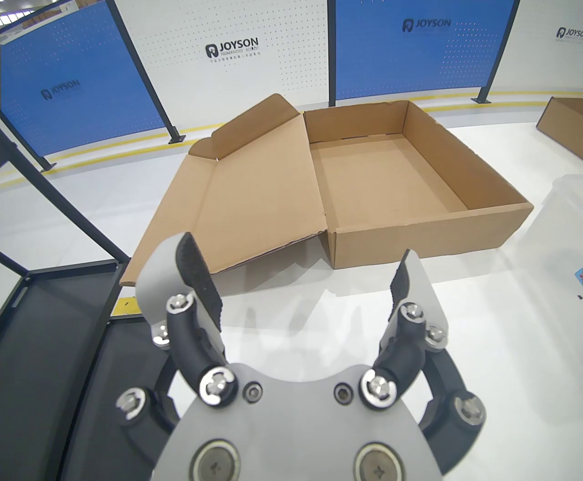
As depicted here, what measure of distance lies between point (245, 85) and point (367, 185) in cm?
162.4

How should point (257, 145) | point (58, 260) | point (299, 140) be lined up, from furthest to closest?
1. point (58, 260)
2. point (257, 145)
3. point (299, 140)

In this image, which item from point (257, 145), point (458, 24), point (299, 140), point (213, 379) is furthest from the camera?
point (458, 24)

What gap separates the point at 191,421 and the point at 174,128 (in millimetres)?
2028

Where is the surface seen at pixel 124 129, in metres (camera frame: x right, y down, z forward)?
(-1.221, -0.857, 1.612)

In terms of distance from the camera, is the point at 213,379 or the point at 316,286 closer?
the point at 213,379

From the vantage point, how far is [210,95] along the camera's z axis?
1555 mm

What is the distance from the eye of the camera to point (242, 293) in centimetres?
25.4

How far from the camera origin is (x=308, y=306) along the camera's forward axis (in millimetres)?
235

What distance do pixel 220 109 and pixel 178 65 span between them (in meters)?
0.37

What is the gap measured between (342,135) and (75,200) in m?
1.71

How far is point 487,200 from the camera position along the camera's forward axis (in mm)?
261

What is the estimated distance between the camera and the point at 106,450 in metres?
0.34

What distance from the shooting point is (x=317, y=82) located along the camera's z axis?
1586 millimetres

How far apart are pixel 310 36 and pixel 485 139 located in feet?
5.03

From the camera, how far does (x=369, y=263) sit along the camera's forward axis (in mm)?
252

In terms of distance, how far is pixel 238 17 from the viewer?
1254 mm

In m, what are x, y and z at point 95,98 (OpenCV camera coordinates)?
(-1.317, -1.000, 1.419)

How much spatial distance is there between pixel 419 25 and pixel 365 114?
1.72 m

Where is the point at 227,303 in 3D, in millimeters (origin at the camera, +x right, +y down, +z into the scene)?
(-63, 72, 248)

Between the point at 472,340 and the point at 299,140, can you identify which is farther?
the point at 299,140

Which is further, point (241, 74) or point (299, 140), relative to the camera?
point (241, 74)

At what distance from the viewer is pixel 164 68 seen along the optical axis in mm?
1389
